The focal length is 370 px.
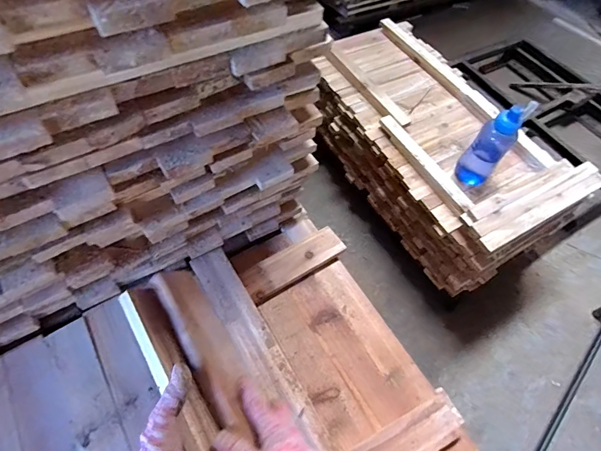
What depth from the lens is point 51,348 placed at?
0.591m

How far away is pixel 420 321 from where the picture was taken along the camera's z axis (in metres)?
1.382

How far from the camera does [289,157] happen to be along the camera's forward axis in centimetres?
62.3

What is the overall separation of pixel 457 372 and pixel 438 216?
552 millimetres

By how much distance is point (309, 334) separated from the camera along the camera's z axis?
2.173 ft

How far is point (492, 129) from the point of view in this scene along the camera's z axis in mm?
998

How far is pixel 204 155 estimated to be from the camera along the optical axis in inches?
18.68

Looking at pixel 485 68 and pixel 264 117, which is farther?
pixel 485 68

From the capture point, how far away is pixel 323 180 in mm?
1736

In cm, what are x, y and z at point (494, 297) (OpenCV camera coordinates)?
(68.2, 25.4, 129.9)

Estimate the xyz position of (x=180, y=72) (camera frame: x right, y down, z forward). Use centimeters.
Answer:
(-12.1, -15.5, 37.7)

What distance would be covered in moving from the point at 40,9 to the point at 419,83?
50.88 inches

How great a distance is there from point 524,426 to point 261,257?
3.626 ft

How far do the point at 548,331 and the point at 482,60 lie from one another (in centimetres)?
167.1

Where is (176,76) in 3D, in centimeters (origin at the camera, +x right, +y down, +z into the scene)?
(-12.6, -15.1, 37.8)

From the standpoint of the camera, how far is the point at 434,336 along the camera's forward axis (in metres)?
1.345

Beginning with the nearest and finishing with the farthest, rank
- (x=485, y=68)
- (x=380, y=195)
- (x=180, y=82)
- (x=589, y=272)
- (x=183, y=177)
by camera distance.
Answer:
(x=180, y=82) → (x=183, y=177) → (x=380, y=195) → (x=589, y=272) → (x=485, y=68)

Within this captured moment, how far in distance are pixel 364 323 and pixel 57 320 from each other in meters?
0.519

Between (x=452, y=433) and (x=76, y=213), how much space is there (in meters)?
0.614

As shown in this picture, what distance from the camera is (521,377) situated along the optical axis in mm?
1296

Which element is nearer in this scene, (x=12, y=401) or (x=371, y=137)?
(x=12, y=401)

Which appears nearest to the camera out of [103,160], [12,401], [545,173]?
[103,160]
